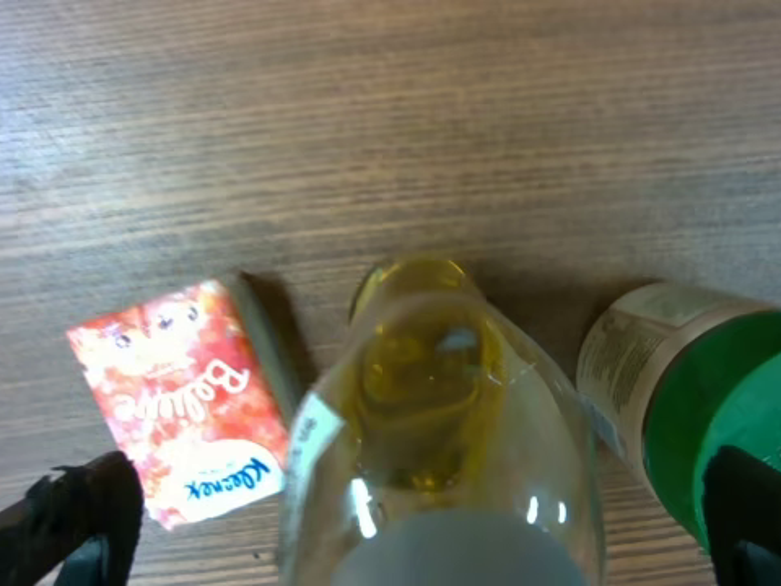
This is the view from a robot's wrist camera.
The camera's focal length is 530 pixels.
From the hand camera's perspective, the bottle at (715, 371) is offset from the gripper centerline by 0.2 cm up.
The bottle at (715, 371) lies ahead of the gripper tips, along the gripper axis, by 3.1 cm.
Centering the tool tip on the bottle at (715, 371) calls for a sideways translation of 6.6 cm to the right.
